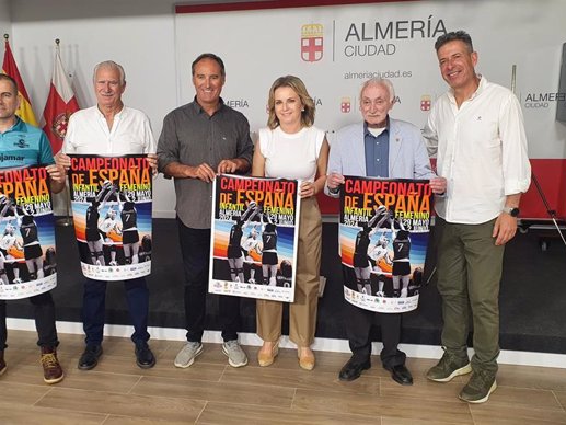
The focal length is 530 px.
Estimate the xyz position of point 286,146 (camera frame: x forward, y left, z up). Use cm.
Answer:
(258, -1, 32)

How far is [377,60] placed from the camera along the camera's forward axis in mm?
5255

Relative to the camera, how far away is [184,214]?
2700 millimetres

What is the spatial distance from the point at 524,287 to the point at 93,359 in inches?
109

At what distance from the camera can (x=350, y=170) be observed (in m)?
2.53

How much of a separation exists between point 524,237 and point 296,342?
10.6 feet

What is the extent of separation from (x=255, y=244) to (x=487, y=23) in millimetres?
3724

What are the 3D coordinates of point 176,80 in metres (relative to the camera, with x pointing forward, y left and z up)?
(5.61, 1.14, 1.41)

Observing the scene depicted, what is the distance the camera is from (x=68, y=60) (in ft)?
18.6

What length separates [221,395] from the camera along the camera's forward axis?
2.56 metres

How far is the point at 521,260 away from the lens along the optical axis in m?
4.33

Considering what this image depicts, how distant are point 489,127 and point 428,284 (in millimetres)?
1617

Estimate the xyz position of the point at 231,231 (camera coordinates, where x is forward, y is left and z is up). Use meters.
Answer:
(2.64, 0.26, -0.10)

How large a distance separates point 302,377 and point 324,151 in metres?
1.16

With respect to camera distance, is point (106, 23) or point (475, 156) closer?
point (475, 156)

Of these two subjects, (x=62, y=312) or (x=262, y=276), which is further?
(x=62, y=312)

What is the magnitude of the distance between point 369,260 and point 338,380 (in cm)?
68

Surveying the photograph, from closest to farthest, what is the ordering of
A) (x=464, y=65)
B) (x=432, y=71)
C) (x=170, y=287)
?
(x=464, y=65) < (x=170, y=287) < (x=432, y=71)

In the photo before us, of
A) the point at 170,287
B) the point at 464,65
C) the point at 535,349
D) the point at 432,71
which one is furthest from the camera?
the point at 432,71

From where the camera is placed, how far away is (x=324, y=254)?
449 cm

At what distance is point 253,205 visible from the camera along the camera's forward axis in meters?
2.61

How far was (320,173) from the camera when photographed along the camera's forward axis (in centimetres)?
264

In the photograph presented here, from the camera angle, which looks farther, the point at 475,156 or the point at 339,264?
the point at 339,264
